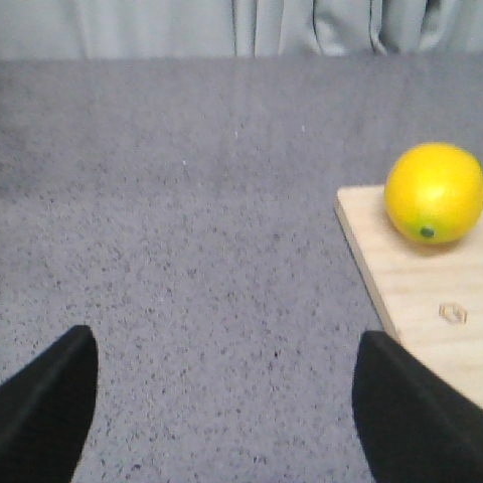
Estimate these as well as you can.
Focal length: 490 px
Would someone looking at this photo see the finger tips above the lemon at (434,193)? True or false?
False.

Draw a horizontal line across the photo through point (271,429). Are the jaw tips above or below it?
Above.

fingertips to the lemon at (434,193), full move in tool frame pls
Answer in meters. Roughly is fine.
right: 0.14, then down: 0.03, then forward: 0.22

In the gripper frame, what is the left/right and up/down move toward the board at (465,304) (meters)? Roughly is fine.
right: 0.16, then down: 0.09

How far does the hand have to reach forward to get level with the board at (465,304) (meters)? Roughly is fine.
0.19

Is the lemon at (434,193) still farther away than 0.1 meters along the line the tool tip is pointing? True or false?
True.

